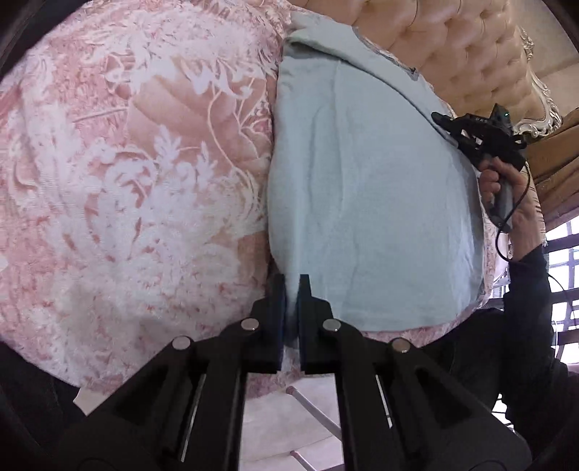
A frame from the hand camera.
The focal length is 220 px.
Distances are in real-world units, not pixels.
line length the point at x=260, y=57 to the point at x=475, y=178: 0.373 meters
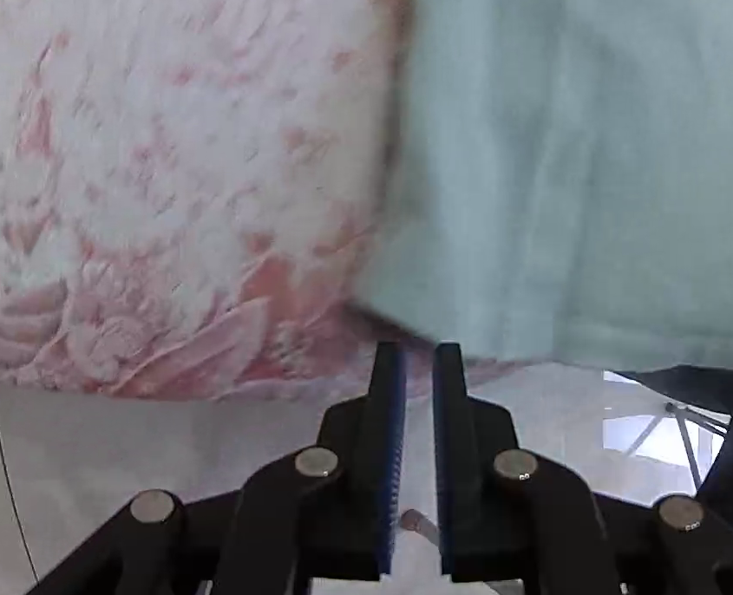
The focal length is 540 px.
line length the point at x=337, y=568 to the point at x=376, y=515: 0.010 meters
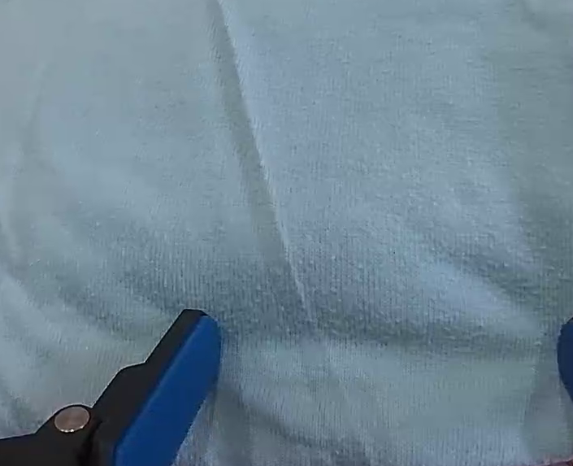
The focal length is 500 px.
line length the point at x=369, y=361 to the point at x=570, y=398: 0.046 meters
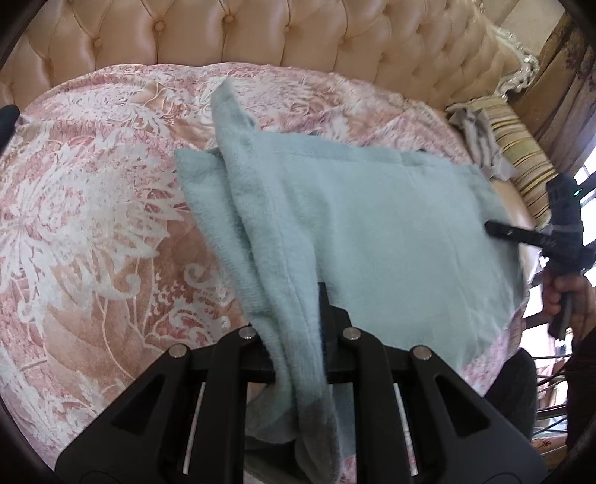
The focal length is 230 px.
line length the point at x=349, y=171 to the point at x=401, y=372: 0.168 meters
